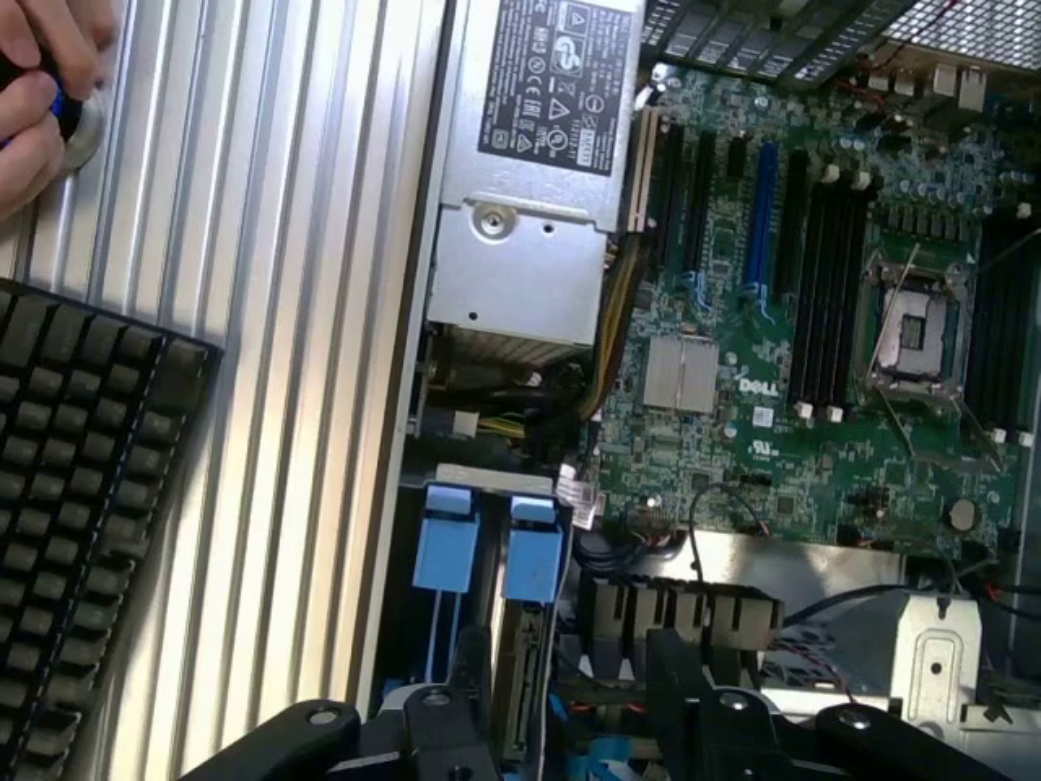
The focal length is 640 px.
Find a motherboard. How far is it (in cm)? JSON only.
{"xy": [825, 362], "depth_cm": 39.6}
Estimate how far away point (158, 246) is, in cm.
37.2
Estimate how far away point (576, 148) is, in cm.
23.4
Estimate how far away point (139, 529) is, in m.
0.34
